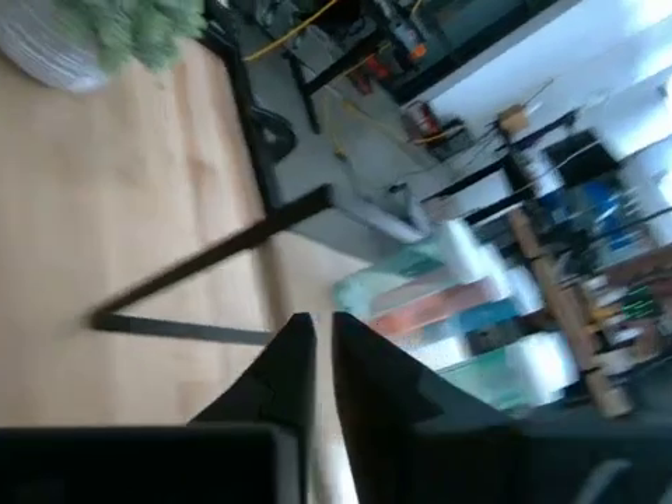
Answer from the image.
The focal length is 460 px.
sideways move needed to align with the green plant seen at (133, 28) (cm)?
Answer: About 11 cm to the left, I think.
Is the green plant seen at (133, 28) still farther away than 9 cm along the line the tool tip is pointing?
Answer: Yes
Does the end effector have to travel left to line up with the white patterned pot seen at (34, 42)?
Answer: Yes
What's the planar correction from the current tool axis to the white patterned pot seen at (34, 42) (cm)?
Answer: The gripper should go 17 cm to the left and 8 cm up.
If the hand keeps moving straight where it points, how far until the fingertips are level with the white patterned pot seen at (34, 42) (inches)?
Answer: Approx. 9 in.
